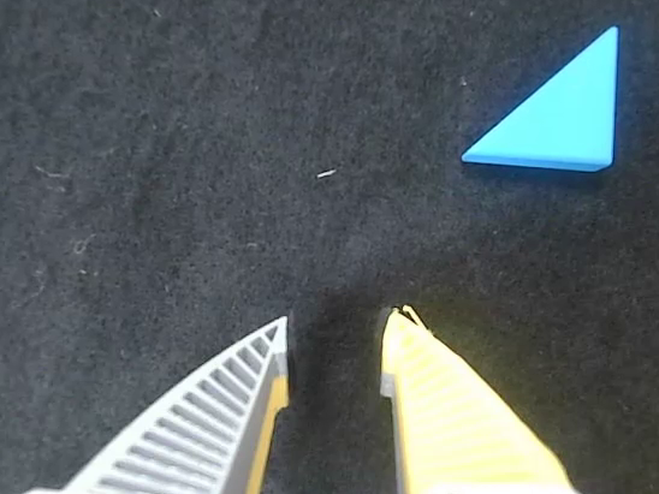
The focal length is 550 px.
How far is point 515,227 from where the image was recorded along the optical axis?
0.136 m

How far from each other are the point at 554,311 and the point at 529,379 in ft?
0.059

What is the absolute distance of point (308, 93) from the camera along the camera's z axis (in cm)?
13.4

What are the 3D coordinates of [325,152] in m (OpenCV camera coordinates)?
(-0.001, -0.023, 0.134)

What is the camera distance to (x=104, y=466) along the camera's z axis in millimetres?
80

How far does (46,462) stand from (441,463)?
0.100 metres

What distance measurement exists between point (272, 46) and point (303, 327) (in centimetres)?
6.9

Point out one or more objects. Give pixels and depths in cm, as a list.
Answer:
- blue triangle [557, 119]: 12.8 cm

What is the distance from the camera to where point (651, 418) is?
0.454 ft

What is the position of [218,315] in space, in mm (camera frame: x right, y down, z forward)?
(-27, 17, 133)

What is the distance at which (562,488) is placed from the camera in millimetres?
72

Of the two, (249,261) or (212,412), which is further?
(249,261)

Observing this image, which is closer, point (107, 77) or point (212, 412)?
point (212, 412)

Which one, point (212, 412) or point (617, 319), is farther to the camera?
point (617, 319)

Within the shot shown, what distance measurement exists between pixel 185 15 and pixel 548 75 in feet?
0.295

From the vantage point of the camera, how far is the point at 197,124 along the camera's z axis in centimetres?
13.3

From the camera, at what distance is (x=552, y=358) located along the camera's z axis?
0.450ft

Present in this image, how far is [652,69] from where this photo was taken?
5.42 inches
